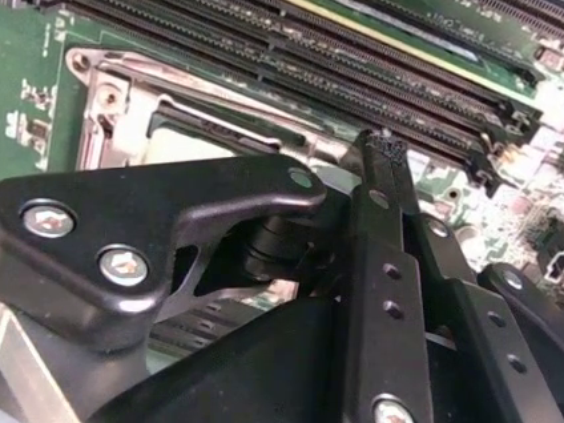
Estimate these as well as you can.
Looking at this photo, what's the depth of the spot at (48, 238)?

2.9 in

How far back from the lens is the spot at (273, 377)?

2.8 in

does the spot at (515, 276) exceed 2.4 in in distance from the camera
Reply YES or NO.

YES

Say the depth of the spot at (84, 81).

6.7 in

The spot at (552, 217) to the spot at (84, 81), how far?

6.3 in

